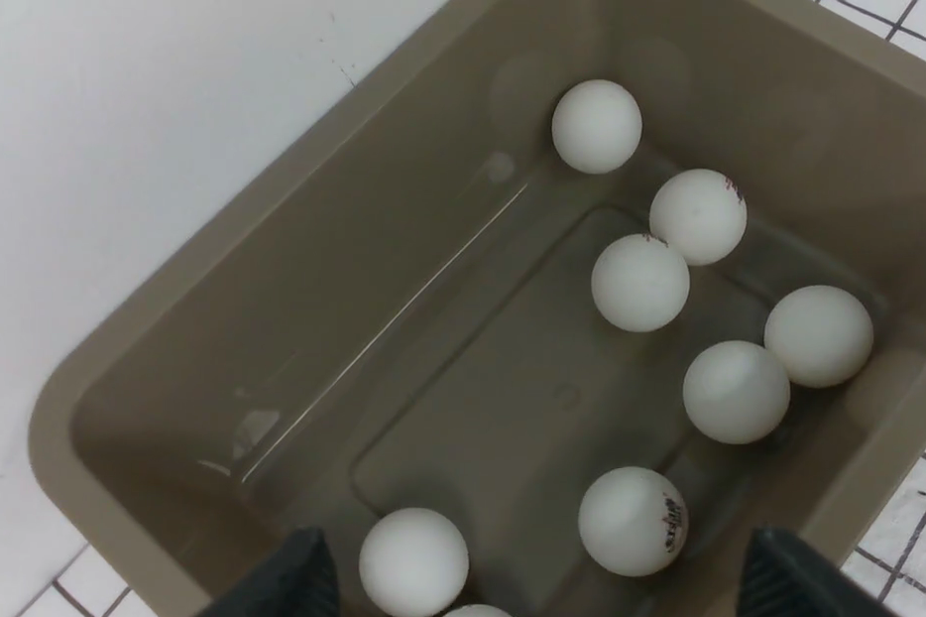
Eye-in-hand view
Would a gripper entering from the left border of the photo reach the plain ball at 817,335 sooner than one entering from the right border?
No.
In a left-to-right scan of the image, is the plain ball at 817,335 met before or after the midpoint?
After.
